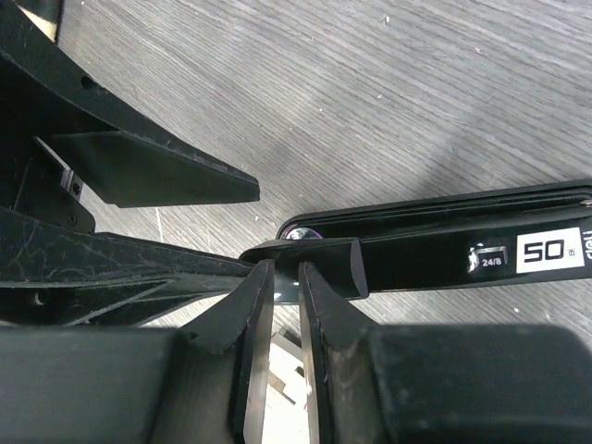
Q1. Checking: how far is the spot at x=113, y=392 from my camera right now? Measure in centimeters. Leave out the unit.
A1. 3.1

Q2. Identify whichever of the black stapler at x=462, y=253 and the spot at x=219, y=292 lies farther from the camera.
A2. spot at x=219, y=292

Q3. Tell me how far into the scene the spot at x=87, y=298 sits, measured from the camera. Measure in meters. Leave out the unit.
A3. 0.128

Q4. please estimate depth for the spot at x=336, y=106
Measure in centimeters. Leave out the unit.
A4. 19.3

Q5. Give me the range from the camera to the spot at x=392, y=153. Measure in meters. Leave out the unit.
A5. 0.181

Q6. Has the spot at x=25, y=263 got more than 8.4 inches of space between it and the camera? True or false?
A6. false

